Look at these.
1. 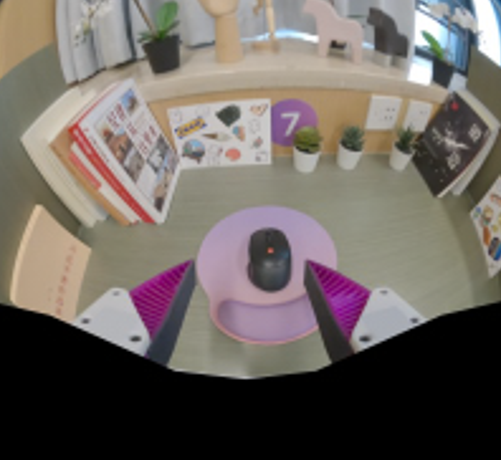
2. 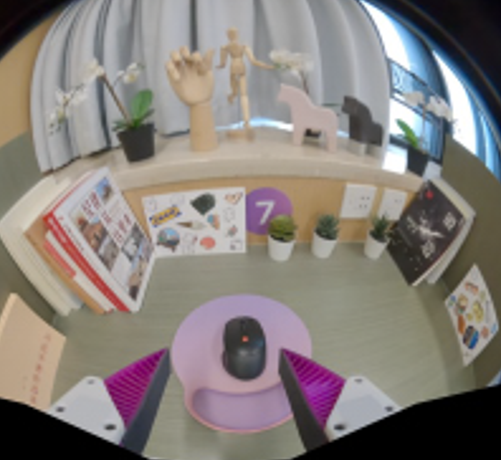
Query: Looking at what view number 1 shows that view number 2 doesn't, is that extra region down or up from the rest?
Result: down
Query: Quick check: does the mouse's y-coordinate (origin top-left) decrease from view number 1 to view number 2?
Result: no
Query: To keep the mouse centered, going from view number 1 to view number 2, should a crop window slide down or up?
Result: down
